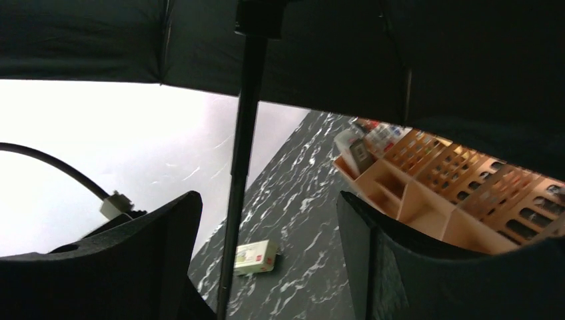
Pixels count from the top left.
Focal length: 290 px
In terms of distance to the camera, which is greater: the spot at pixel (380, 137) or the spot at pixel (156, 42)?
The spot at pixel (380, 137).
Okay, the small cream box at (256, 257) versus the spot at pixel (434, 220): which one's closer to the camera?
The spot at pixel (434, 220).
With the spot at pixel (382, 87) as zero, what's the depth of the spot at pixel (298, 179)?
36.8 centimeters.
i need the depth for the spot at pixel (70, 295)
5.7 centimeters.
